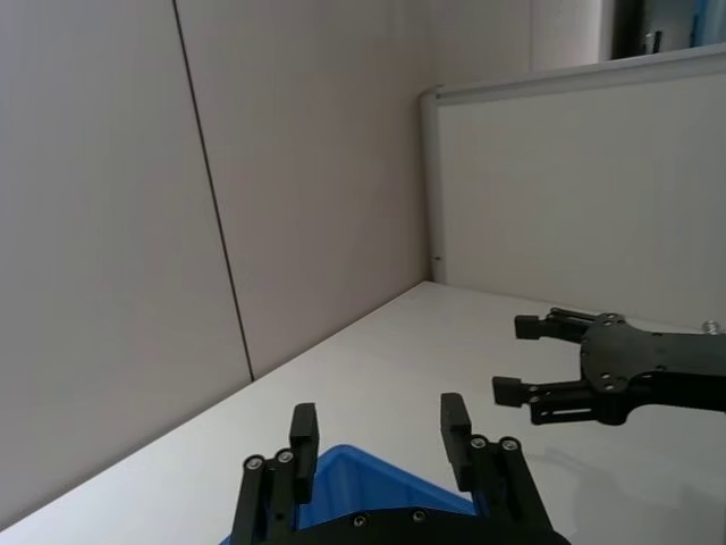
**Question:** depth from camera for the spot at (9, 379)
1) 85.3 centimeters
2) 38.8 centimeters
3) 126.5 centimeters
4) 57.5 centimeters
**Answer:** 2

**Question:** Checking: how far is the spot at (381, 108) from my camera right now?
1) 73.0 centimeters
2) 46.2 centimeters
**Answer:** 1

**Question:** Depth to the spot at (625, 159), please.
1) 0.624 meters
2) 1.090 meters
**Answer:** 1

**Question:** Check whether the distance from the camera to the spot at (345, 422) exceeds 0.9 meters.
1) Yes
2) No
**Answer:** 2

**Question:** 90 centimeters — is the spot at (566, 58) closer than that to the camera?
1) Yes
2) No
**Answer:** 2

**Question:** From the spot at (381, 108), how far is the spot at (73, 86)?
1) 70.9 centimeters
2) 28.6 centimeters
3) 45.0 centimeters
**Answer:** 3

